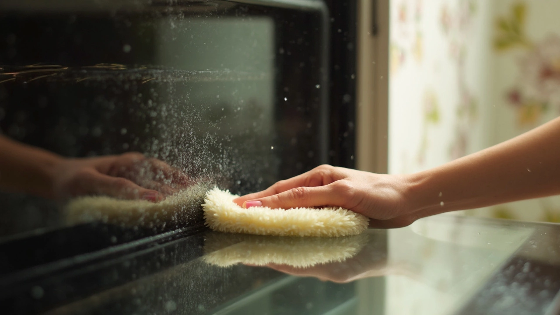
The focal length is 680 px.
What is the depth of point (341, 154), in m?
0.958
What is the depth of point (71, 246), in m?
0.580
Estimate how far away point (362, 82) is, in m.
0.985
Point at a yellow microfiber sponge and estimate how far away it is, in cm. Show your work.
Location: (279, 219)
Edge pixels: (204, 212), (367, 227)
Apparent span = sqrt((367 - 204)**2 + (227 - 212)**2) = 164 px
Physical span ~ 16.0 cm
Depth = focal length * physical span / apparent span = 680 * 16.0 / 164 = 66.3 cm
